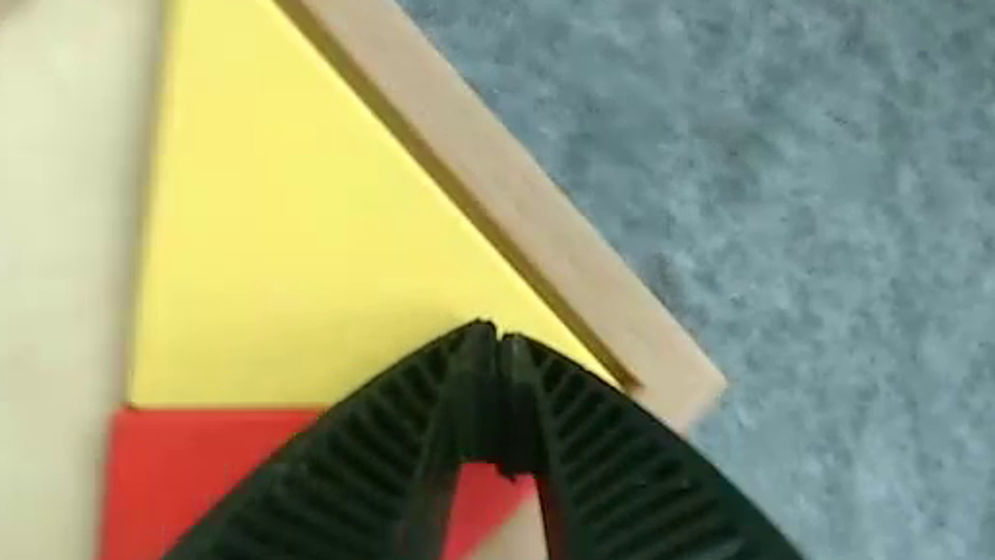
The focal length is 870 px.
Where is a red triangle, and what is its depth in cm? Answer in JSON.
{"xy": [174, 460], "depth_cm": 11.7}
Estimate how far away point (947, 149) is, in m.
0.151
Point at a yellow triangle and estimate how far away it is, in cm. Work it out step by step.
Pixel: (308, 253)
Opposite edges: (131, 381), (397, 142)
Apparent size = √((397 - 131)² + (381 - 142)²) = 358 px
Actual size ≈ 4.7 cm
Depth = focal length × actual size / apparent size = 870 × 4.7 / 358 = 11.4 cm
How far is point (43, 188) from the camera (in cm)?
12.0
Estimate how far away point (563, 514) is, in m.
0.088
